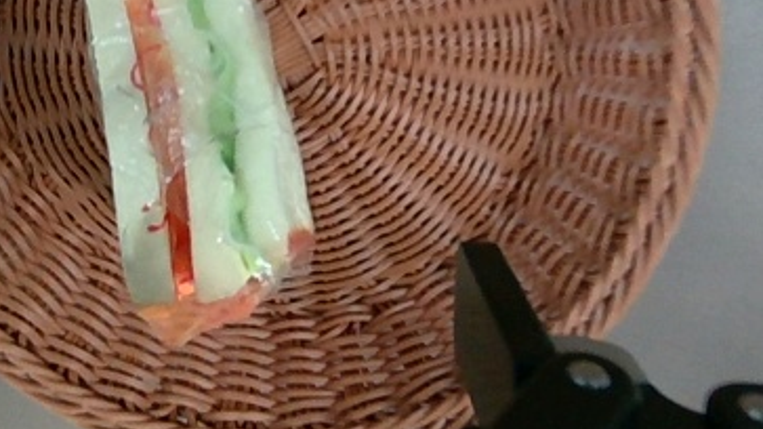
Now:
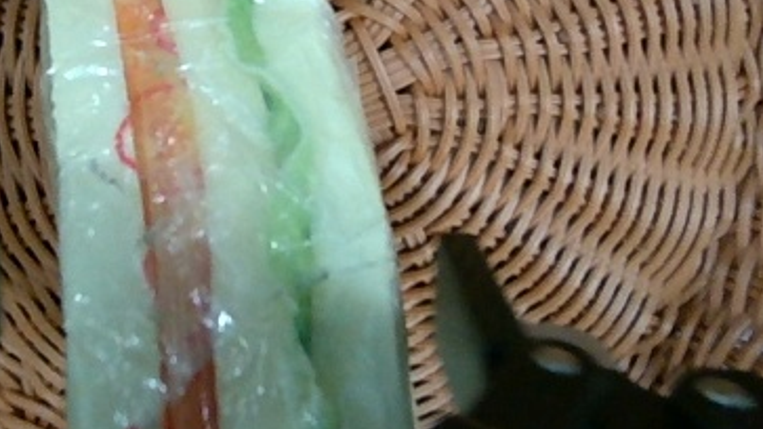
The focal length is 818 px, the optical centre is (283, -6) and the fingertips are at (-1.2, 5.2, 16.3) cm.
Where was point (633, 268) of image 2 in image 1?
[483, 143]
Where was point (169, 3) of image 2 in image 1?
out of view
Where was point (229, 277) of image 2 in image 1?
[189, 134]
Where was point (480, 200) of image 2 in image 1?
[374, 107]
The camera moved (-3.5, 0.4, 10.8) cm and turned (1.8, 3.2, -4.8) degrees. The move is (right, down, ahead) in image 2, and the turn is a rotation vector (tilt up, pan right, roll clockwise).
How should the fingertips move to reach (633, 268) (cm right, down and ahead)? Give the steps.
In image 1: (483, 143)
Lens distortion: small
Without the rotation = (483, 143) rotated by (-1.8, -3.2, 4.8) degrees = (422, 182)
Shift in x = 422 - 633 = -211 px
Pixels from centre = 422 - 283 = 139 px
Depth = (focal length × move right - pixels from centre × move ahead) / shift = (818 × (-3.5) - 139 × 10.8) / (-211) = (-2863 - 1501.2) / (-211) = -4364.2 / (-211) = 20.7 cm
Right of the camera = (x - centre x) × depth / focal length = (633 - 283) × 20.7 / 818 = 8.9 cm
Down from the camera = (y - centre y) × depth / focal length = (268 - (-6)) × 20.7 / 818 = 6.9 cm
Offset = (right, down, depth) - fingertips = (8.9, 6.9, 20.7) - (-1.2, 5.2, 16.3) = (10.1, 1.7, 4.4) cm
If I closed now, would that point be between the fingertips? no
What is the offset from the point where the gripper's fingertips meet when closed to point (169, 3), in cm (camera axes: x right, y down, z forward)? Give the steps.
In image 1: out of view, so can't triangulate
Depth by eye ≈ 14.5 cm
Right of the camera = (x - centre x) × depth / focal length = (169 - 283) × 14.5 / 818 = -2.0 cm
Down from the camera = (y - centre y) × depth / focal length = (3 - (-6)) × 14.5 / 818 = 0.2 cm
Offset = (right, down, depth) - fingertips = (-2.0, 0.2, 14.5) - (-1.2, 5.2, 16.3) = (-0.8, -5.0, -1.8) cm
If I closed now, would that point be between the fingertips? no
